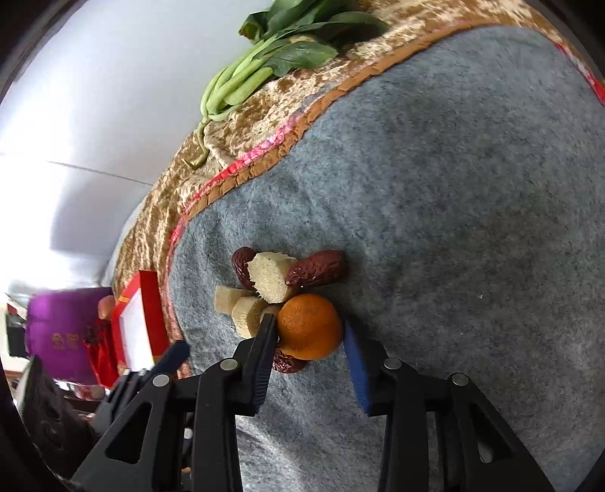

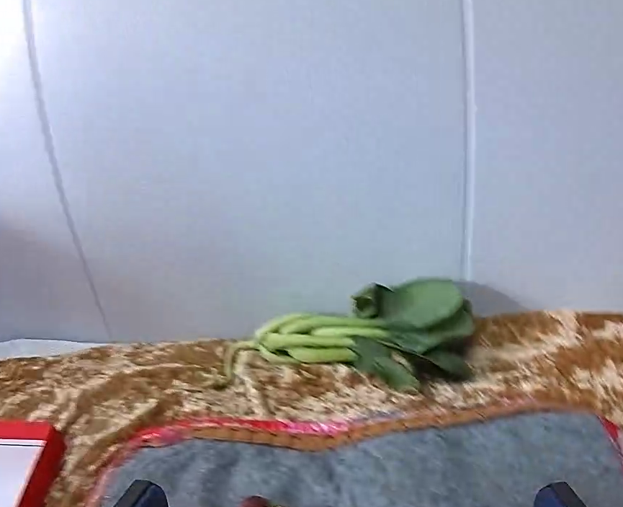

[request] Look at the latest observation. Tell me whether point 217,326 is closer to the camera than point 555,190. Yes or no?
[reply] no
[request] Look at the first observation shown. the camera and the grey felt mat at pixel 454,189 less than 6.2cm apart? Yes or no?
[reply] no
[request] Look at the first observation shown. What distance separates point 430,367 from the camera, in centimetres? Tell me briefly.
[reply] Estimated at 8.7cm.
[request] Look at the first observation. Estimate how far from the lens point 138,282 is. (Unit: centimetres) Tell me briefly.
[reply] Close to 27.8cm.
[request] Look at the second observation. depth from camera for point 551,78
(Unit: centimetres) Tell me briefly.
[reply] Maybe 30.4cm.
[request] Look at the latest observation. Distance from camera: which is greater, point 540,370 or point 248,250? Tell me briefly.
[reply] Point 248,250 is the farther one.
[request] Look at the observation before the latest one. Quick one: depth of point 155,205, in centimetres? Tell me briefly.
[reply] Depth: 26.0cm.
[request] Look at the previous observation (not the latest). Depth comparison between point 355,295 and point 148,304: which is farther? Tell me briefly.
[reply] Point 148,304 sits farther back.
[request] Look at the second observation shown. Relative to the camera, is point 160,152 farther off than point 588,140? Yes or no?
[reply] yes
